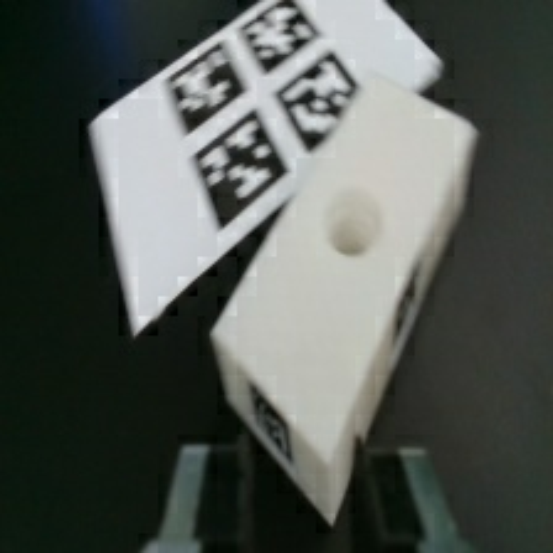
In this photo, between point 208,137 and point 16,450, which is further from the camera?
point 208,137

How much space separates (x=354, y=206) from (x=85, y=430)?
14.1cm

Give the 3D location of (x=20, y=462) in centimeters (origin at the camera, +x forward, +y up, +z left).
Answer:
(18.5, -5.1, 12.3)

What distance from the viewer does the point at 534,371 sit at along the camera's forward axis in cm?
16.7

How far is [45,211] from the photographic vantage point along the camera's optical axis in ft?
0.842

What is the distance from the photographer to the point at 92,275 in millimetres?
228

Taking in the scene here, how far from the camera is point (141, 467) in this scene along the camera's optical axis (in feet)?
0.575

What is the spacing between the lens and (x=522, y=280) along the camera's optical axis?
18.6 centimetres

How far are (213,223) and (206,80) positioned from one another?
9.0 cm

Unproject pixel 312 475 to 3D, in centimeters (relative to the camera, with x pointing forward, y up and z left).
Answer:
(14.5, -4.3, -1.2)

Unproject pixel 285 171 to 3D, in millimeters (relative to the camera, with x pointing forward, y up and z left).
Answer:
(239, 35, -3)

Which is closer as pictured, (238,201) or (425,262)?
(425,262)

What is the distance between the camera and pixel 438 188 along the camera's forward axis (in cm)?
17.4

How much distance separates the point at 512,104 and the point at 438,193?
0.100 m

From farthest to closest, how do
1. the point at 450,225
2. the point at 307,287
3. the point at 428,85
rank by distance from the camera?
the point at 428,85 → the point at 450,225 → the point at 307,287

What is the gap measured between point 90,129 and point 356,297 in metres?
0.223

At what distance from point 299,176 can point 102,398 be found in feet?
0.420

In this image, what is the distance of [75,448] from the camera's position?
0.605ft

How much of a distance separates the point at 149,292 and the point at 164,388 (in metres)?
0.039

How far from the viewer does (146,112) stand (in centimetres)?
28.5

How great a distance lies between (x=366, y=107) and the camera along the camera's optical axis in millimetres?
203

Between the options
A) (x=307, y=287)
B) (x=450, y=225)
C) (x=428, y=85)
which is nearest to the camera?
(x=307, y=287)

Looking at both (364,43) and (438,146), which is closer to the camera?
(438,146)
